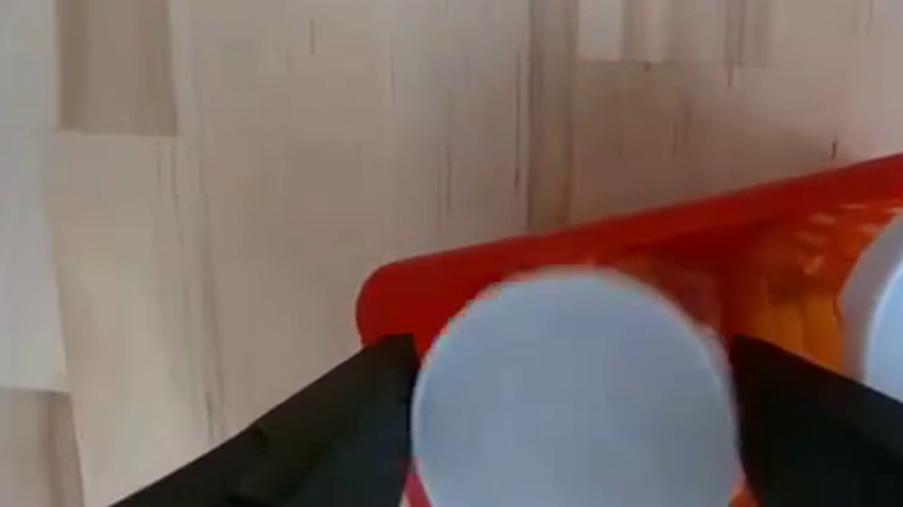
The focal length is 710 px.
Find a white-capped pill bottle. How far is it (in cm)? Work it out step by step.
Position in the image: (571, 433)
Edge pixels: (411, 447), (736, 420)
Size in the image = √((736 − 411)² + (447 − 420)²) = 326 px
Physical size ≈ 4.0 cm
Distance from the camera = focal length × physical size ÷ size in the image = 710 × 4.0 ÷ 326 = 8.7 cm
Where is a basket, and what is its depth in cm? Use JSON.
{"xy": [678, 250], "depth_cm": 11.9}
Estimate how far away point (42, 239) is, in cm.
18.0
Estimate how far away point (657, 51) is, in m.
0.151
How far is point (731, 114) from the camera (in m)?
0.152
